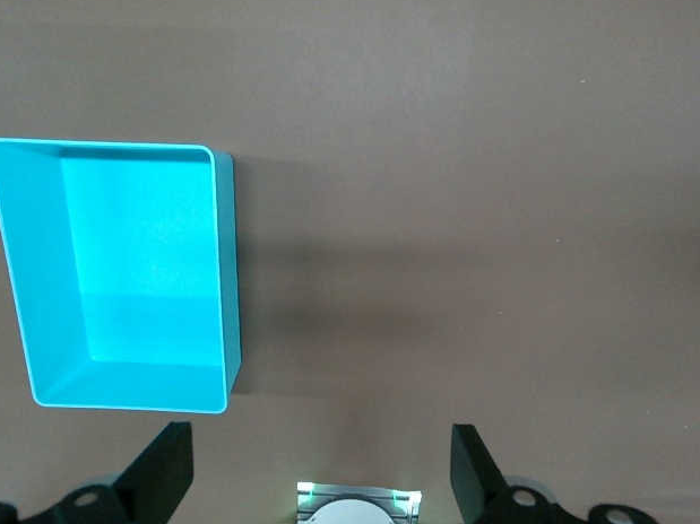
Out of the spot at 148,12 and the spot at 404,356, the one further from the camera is the spot at 404,356.
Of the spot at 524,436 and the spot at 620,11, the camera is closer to the spot at 620,11.
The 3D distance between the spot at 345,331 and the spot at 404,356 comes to 3.6 inches.
